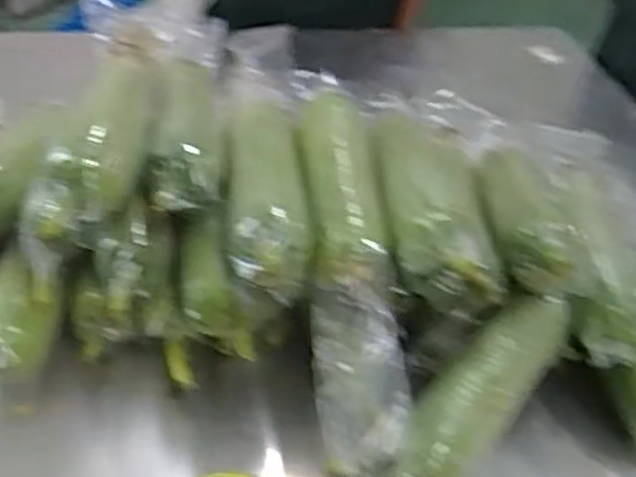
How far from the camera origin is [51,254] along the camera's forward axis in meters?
0.596

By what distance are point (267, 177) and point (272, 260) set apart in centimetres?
8.7

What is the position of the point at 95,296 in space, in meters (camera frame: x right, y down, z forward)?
(-0.191, 0.050, 0.621)

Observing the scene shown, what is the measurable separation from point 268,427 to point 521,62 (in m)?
0.797

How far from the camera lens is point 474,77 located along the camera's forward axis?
3.949 feet

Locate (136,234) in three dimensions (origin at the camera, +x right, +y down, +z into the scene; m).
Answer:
(-0.147, -0.004, 0.593)

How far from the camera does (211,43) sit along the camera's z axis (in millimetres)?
822

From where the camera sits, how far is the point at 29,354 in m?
0.572

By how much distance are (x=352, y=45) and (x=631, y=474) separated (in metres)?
0.797

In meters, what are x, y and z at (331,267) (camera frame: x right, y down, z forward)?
(0.008, 0.022, 0.562)

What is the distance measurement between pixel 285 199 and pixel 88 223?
14.9 cm

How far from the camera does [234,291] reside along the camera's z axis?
570 mm

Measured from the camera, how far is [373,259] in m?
0.563

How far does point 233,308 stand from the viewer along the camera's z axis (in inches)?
22.81

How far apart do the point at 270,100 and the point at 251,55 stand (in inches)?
3.38

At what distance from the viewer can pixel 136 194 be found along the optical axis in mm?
605

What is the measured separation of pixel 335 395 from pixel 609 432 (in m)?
0.279

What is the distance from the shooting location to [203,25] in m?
0.865

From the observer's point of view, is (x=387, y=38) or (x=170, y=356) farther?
(x=387, y=38)
